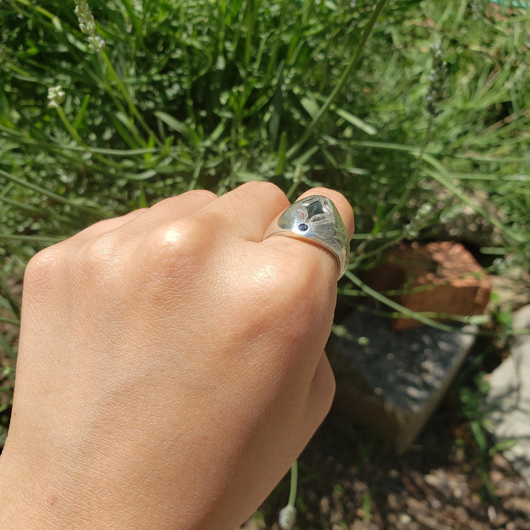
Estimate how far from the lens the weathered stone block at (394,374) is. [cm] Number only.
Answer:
39.0
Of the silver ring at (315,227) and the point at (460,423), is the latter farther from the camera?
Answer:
Yes
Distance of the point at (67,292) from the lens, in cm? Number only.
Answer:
17.5
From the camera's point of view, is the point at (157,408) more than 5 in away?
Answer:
Yes
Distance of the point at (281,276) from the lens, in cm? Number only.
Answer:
15.5
